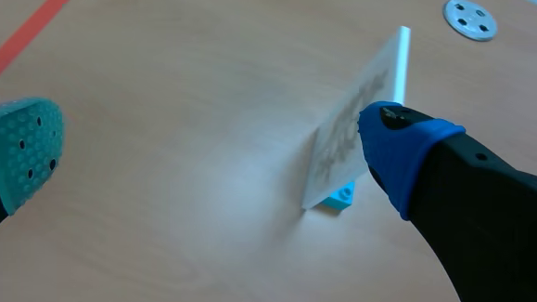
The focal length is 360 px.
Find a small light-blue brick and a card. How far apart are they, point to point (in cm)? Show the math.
Small light-blue brick: pixel (342, 198), depth ≈ 31.1 cm
Card: pixel (338, 163), depth ≈ 26.7 cm
Offset across the image ≈ 4.0 cm
Depth offset = 31.1 - 26.7 = 4.4 cm
Total distance = sqrt(offset across the image^2 + depth offset^2) = sqrt(4.0^2 + 4.4^2) = 5.9 cm
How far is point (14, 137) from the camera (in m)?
0.09
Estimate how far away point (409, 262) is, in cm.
31.3
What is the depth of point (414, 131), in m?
0.09
